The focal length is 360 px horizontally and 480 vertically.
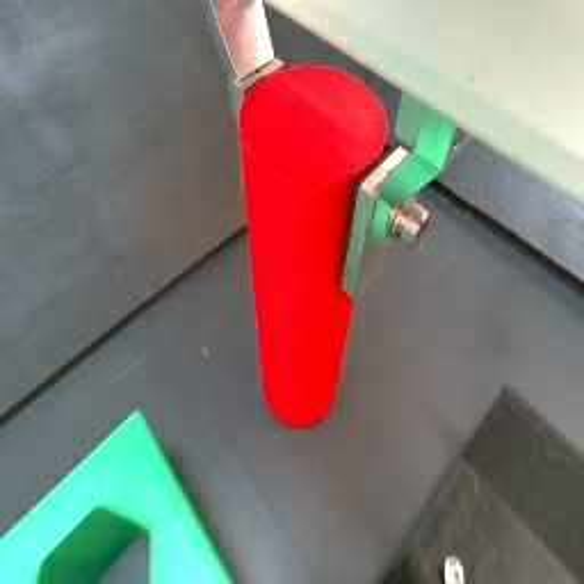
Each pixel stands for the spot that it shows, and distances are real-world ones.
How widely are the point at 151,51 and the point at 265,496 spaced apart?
24.9cm

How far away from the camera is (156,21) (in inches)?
10.48

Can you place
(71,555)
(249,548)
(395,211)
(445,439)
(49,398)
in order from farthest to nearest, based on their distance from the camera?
(49,398)
(445,439)
(249,548)
(71,555)
(395,211)

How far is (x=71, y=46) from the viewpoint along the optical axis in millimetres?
243

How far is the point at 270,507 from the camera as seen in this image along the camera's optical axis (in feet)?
0.672

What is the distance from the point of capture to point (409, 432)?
22.2 centimetres

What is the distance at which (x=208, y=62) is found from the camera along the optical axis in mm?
285

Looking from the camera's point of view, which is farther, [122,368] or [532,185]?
[532,185]

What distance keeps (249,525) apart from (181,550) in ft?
0.188

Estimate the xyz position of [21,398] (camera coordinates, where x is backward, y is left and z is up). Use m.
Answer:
(-0.235, 0.175, -0.052)

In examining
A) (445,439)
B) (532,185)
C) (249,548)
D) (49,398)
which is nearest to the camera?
(249,548)

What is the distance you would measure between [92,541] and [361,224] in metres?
0.169

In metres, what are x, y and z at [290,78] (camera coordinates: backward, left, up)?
(-0.134, -0.002, 0.061)

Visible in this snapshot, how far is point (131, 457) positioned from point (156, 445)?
1.2 cm

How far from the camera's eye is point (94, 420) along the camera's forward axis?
0.770 ft

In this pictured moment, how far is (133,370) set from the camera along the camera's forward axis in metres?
0.251

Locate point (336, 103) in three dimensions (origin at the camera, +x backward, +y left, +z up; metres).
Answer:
(-0.128, -0.018, 0.052)

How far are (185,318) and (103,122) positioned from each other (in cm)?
12.0

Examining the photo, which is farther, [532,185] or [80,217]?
[532,185]

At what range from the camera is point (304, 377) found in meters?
0.179

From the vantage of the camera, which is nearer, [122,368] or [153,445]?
[153,445]

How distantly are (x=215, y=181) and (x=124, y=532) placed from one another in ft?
0.643

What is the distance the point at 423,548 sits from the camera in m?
0.186
